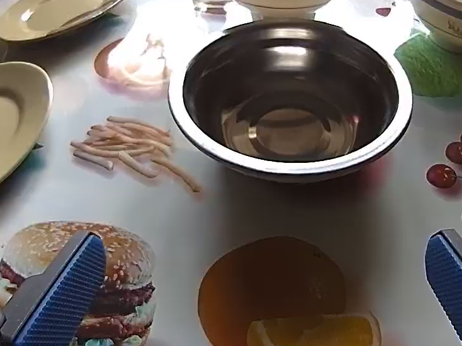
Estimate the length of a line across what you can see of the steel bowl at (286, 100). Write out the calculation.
Actual size ≈ 12.5 cm
Opposite edges: (169, 101), (411, 101)
Size in the image = 411 - 169 = 242 px
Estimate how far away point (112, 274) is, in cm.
16.3
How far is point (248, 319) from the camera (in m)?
0.149
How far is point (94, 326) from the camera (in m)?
0.144
